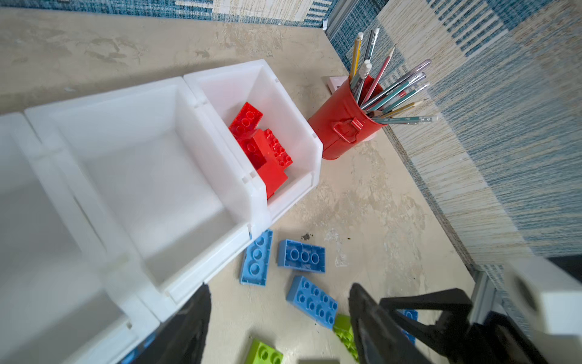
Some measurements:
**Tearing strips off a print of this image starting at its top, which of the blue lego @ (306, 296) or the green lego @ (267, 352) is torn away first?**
the blue lego

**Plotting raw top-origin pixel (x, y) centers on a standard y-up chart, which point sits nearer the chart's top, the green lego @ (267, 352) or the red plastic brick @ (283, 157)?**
the green lego

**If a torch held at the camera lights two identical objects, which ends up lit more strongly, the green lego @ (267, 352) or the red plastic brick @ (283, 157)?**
the green lego

